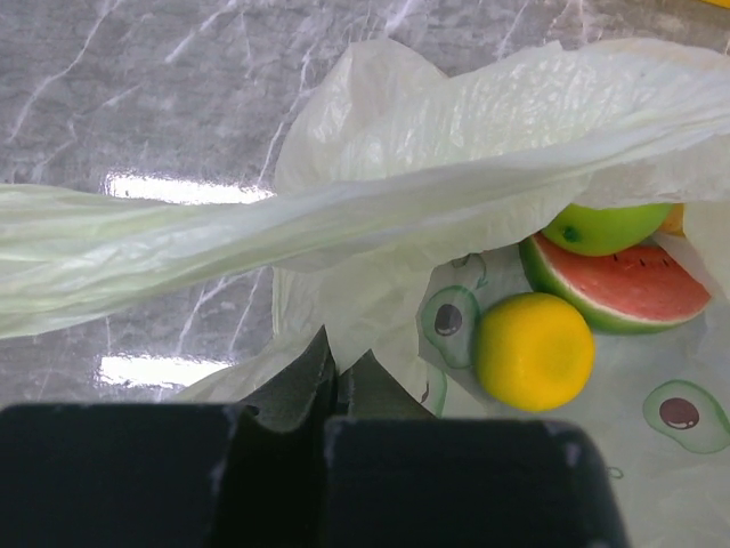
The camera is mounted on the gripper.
the spot at [47, 396] range from camera - 10.7 inches
the spot at [500, 376] depth (from camera) - 13.9 inches
the spot at [262, 176] depth estimate - 11.2 inches
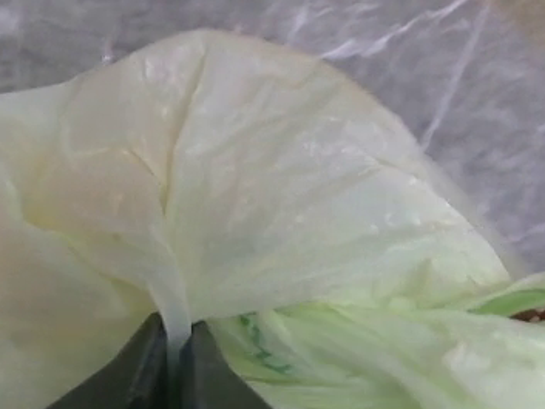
the spot at [349, 43] range from camera - 11.8 inches
the spot at [260, 249] depth (from camera) - 6.8 inches
the spot at [360, 156] depth estimate - 7.5 inches
